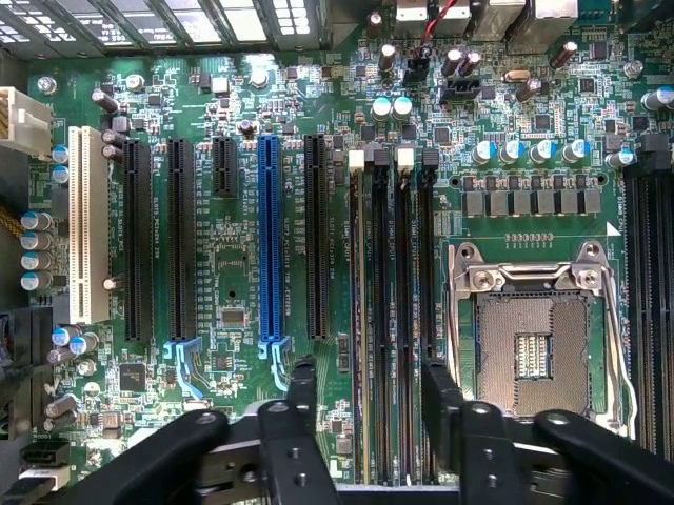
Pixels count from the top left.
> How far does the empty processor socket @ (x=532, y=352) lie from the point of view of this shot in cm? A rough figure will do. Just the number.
18
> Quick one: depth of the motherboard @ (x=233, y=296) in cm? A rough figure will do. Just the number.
19
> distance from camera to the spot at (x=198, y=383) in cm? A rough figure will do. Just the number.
19
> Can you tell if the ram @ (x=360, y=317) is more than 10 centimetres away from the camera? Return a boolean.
true
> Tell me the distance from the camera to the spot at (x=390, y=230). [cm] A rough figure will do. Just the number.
19
